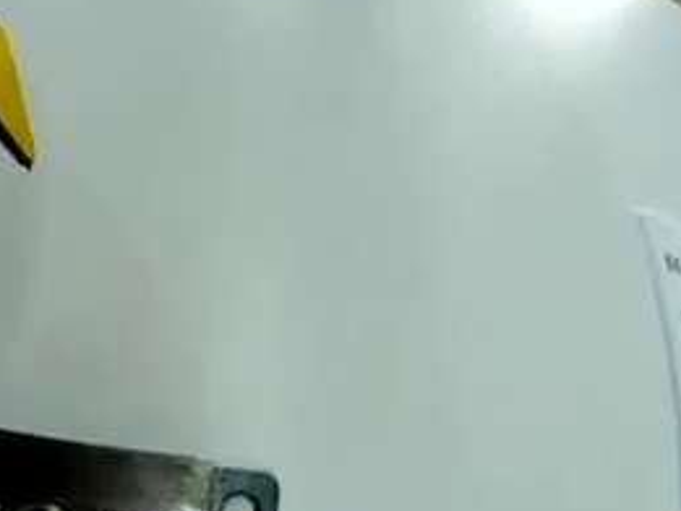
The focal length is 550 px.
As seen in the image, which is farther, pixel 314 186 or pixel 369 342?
pixel 314 186

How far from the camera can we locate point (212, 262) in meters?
0.236

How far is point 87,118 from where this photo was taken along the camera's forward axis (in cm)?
25.1

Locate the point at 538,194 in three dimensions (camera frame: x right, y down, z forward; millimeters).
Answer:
(124, -38, 327)

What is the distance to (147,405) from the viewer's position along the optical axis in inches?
7.84

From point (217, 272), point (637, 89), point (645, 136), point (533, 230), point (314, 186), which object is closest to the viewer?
point (217, 272)

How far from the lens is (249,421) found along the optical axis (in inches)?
8.28

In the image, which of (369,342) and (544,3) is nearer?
(369,342)

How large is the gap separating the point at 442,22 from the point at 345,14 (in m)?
0.080

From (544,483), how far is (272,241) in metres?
0.175

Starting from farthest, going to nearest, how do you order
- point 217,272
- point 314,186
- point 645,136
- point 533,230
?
point 645,136 > point 533,230 > point 314,186 > point 217,272

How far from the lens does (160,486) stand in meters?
0.149

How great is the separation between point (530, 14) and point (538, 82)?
0.101m

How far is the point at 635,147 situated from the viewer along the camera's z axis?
40.1cm

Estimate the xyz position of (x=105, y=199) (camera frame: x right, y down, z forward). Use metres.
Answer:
(-0.104, -0.027, 0.233)

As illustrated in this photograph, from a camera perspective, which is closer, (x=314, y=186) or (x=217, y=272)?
(x=217, y=272)

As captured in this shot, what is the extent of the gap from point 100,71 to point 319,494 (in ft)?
0.780

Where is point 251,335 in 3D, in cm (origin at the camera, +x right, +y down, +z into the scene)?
(-3.6, 3.3, 22.7)

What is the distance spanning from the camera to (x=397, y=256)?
0.884 feet

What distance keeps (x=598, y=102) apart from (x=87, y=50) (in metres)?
0.378

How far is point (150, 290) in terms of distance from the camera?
22.1cm

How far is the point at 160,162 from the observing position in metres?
0.251

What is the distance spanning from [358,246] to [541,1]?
36.3cm
